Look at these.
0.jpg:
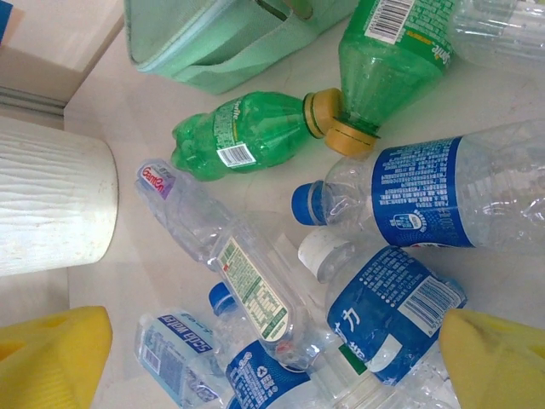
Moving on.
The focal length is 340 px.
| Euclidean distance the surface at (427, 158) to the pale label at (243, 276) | 14 cm |
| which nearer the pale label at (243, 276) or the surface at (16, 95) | the pale label at (243, 276) |
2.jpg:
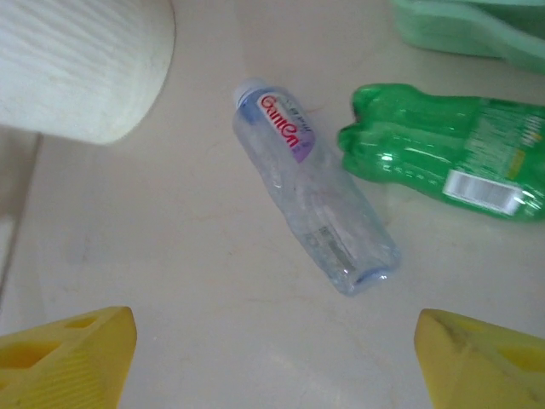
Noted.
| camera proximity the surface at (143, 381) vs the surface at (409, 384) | the surface at (409, 384) |
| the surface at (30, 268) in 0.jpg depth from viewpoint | 48 cm |
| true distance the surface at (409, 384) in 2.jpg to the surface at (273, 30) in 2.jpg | 31 cm |
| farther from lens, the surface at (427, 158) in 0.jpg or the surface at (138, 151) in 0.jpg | the surface at (138, 151) in 0.jpg |
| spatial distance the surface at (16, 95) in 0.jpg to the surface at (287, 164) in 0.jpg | 72 cm |
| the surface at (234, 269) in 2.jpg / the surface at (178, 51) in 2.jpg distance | 26 cm |
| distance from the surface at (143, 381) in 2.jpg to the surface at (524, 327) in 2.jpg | 34 cm |
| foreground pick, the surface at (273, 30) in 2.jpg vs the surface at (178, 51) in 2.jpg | the surface at (273, 30) in 2.jpg |
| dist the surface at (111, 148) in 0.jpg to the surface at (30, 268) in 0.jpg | 22 cm |
